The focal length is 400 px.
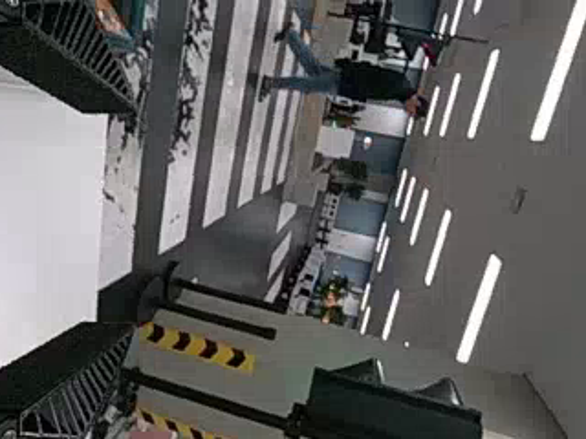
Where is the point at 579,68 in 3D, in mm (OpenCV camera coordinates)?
(2323, -1230, 3274)

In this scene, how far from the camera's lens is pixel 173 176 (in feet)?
8.459

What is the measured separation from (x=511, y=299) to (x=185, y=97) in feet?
10.272

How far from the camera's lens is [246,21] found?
3201 millimetres

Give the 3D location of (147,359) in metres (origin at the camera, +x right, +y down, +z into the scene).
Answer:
(-0.988, 0.951, 2.653)

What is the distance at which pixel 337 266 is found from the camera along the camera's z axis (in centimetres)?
1545.4

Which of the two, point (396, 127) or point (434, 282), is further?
point (396, 127)

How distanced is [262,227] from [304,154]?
2.106 meters

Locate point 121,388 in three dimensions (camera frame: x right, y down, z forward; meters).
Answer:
(-1.066, 1.055, 2.424)

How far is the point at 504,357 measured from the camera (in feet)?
11.031

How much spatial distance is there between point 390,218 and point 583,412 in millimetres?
11097

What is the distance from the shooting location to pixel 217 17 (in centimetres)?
266.1

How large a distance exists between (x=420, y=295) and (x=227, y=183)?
14.843ft

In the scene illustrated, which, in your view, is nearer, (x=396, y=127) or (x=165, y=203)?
(x=165, y=203)

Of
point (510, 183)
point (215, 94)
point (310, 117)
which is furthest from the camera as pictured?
point (310, 117)

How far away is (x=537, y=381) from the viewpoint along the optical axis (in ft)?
9.234

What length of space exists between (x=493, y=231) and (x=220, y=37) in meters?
3.377

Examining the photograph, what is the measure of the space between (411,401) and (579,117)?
2719mm

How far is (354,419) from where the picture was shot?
5.515 feet

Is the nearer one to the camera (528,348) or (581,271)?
(581,271)

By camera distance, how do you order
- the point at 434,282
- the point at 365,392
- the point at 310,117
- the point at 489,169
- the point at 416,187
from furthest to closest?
the point at 416,187, the point at 310,117, the point at 434,282, the point at 489,169, the point at 365,392

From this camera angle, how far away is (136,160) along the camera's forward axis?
6.875 ft

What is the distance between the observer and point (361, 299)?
1436.7 cm
